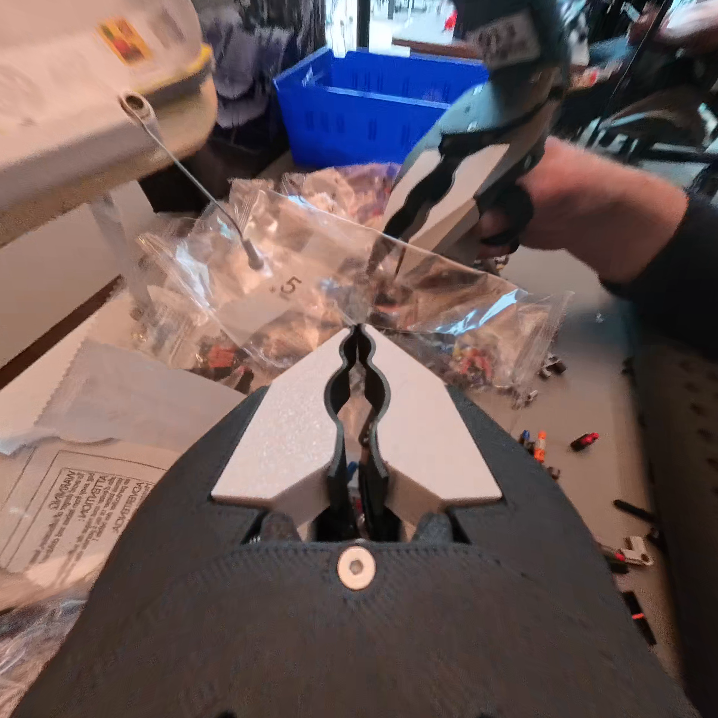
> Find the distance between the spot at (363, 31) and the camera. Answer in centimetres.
I'd say 112.7 cm.
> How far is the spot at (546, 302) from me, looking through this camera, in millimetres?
299 mm, roughly.
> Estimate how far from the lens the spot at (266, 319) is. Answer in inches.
The depth is 10.2 in.
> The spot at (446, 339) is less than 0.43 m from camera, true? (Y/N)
Y
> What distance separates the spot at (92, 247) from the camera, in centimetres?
The spot at (92, 247) sits about 35.6 cm away.
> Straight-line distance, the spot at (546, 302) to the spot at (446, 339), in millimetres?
About 111 mm, straight-line.
